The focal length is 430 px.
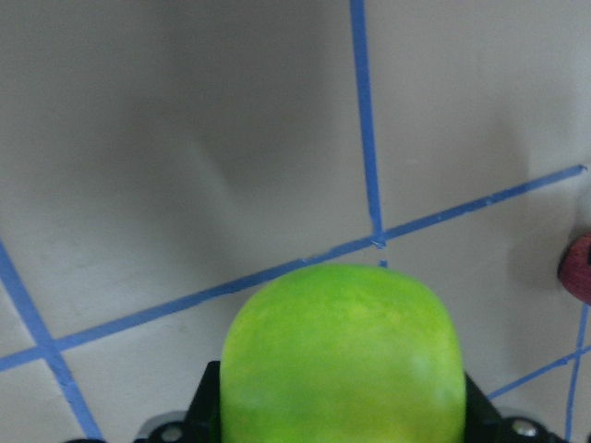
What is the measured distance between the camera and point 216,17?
239 mm

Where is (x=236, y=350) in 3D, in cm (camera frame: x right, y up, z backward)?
(-2.2, -4.5, -15.2)

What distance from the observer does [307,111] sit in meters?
0.28

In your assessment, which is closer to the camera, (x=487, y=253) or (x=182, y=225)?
(x=182, y=225)

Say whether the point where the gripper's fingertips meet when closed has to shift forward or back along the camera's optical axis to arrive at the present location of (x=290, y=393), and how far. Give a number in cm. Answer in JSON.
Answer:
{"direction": "back", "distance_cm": 2.3}

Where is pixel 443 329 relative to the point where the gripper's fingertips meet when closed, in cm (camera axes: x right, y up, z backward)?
(4.2, 1.7, 0.0)

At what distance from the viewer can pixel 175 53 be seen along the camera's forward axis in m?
0.24

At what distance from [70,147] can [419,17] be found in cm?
23.0

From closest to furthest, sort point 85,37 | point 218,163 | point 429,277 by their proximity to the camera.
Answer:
point 85,37, point 218,163, point 429,277

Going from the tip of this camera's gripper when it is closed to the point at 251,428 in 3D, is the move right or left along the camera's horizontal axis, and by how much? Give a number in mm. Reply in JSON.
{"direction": "left", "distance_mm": 27}

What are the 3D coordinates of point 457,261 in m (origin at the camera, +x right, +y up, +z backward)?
(0.138, -0.033, -0.371)

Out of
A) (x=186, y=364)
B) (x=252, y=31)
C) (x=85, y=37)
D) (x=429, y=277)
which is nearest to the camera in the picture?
(x=85, y=37)

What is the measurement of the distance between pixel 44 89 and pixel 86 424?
0.23 meters

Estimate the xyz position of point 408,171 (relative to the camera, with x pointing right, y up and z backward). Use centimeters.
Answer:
(8.3, 3.9, -32.1)

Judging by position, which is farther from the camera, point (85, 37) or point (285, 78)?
point (285, 78)

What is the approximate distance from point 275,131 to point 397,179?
0.10m

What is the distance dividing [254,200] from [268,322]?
0.473 feet

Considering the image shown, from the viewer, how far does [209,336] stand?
1.022 ft

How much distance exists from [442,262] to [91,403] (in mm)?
291

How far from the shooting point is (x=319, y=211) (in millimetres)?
306

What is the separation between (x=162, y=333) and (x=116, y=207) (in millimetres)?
97

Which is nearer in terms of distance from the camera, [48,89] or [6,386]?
[48,89]

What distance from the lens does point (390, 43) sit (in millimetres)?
280

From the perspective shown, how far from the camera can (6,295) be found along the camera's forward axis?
0.830 feet

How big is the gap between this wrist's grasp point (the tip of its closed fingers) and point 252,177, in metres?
0.15

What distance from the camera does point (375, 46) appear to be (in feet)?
0.91

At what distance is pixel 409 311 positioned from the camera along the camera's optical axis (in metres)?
0.15
